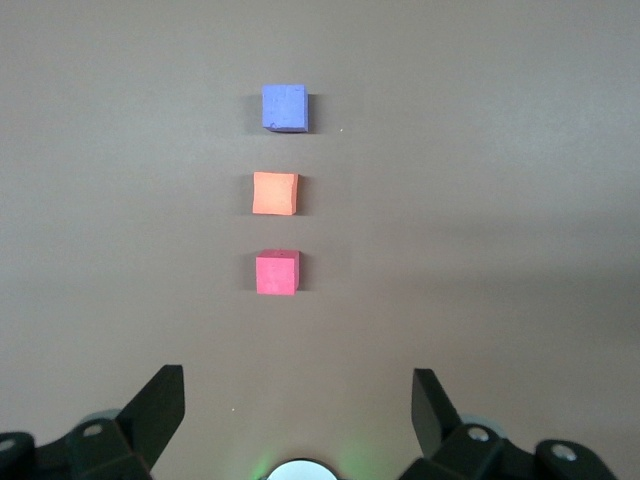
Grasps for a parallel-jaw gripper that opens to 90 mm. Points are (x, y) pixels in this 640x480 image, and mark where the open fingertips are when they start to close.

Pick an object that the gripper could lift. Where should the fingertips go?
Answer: [[254, 270], [302, 271]]

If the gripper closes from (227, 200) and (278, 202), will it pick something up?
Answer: No

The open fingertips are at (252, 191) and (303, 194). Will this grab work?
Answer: Yes

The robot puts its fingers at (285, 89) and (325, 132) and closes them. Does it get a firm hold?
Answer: No

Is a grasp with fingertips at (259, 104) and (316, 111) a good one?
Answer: Yes

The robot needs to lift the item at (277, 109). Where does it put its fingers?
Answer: [[260, 109], [315, 111]]

